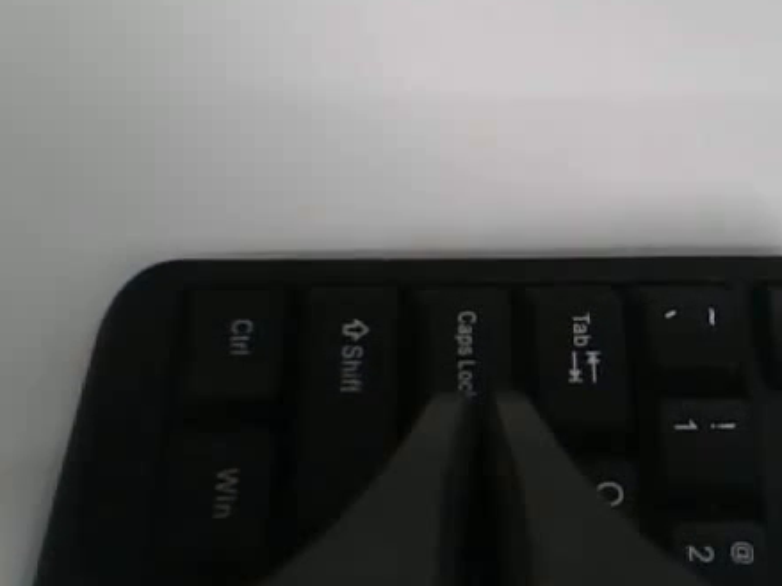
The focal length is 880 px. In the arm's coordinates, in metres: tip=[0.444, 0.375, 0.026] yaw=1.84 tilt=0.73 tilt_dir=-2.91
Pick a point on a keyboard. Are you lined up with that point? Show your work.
Keyboard: pixel (731, 401)
Going straight down, the gripper lands at: (464, 521)
Error right in the picture ≈ 0.042 m
Error up in the picture ≈ 0.017 m
Picture right, in the arm's axes = (cos(yaw), sin(yaw)) = (cos(1.84), sin(1.84)) = (-0.266, 0.964)
Picture up, in the arm's axes = (-sin(yaw), cos(yaw)) = (-0.964, -0.266)
Move = error right · picture right + error up · picture up = 0.042 · (-0.266, 0.964) + 0.017 · (-0.964, -0.266) = (-0.028, 0.036) m
Target = tip + move = (0.444, 0.375) + (-0.028, 0.036) = (0.416, 0.411) m
Length of the move = √((-0.028)² + 0.036²) = 0.046 m
Lined up (within 0.02 m)? 0.046 ≥ 0.02, so no
